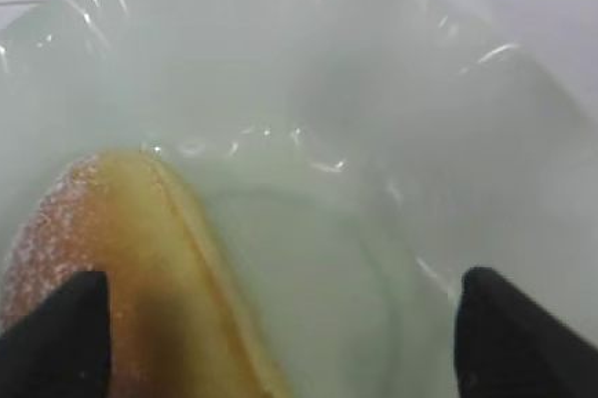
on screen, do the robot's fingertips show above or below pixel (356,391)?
above
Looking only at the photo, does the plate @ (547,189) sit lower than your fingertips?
no
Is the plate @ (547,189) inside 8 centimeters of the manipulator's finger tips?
no
